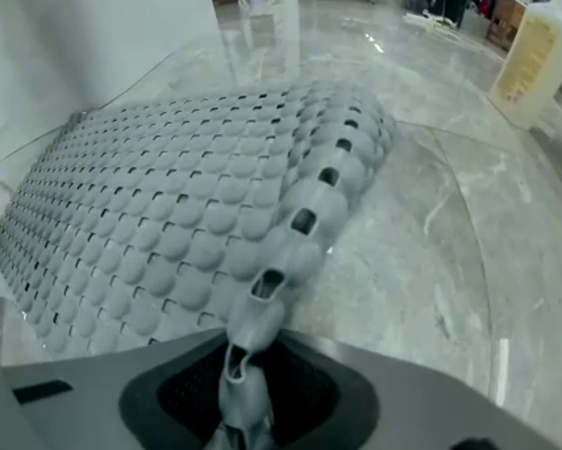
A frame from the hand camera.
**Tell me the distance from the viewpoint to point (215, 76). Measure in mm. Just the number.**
277

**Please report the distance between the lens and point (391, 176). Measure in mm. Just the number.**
155

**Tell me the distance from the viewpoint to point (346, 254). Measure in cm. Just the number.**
12

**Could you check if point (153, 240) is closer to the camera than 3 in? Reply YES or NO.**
NO.

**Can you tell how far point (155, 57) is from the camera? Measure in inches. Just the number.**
14

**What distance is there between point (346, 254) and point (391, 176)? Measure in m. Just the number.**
0.08

